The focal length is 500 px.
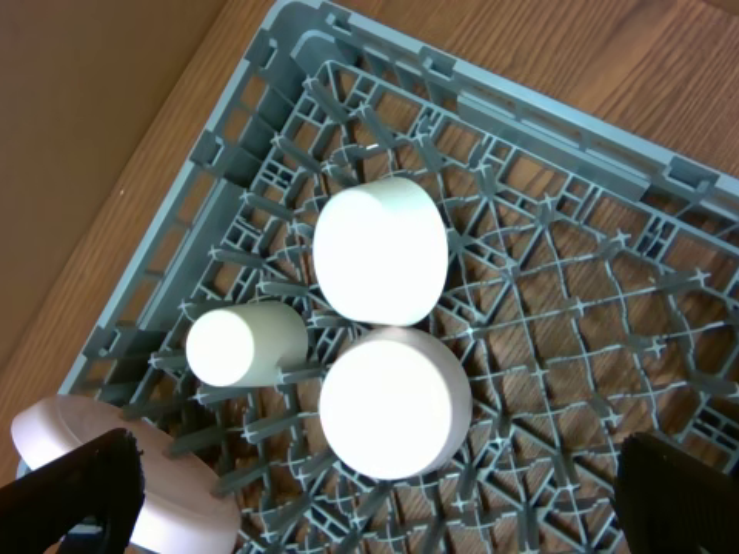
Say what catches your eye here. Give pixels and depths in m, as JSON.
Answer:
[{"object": "pink plate", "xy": [190, 516], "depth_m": 0.325}, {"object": "dish rack", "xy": [613, 354], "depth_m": 0.392}]

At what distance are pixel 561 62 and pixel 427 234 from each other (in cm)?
22.4

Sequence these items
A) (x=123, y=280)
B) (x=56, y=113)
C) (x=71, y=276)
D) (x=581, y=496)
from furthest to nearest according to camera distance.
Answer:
(x=71, y=276), (x=56, y=113), (x=123, y=280), (x=581, y=496)

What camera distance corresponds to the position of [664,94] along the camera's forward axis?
16.21 inches

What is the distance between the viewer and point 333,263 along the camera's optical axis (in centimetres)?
38.5

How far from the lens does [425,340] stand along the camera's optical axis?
0.376 m

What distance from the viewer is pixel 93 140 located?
51.7 cm

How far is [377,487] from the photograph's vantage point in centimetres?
42.7

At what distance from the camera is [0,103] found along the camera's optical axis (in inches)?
16.82

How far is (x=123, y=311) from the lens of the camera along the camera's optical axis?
43.9 centimetres

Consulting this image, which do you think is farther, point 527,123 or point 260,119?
point 260,119

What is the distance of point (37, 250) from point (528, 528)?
550 millimetres

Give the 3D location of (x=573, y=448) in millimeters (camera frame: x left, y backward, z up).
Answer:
(-163, -395, -137)

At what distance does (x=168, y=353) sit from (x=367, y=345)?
231 mm

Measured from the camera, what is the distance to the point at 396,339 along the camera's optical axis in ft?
1.210

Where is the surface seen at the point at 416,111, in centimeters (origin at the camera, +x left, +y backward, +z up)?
(-4.4, -45.9, 15.3)

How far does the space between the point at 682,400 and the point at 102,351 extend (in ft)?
1.575

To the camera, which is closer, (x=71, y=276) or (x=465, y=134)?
(x=465, y=134)
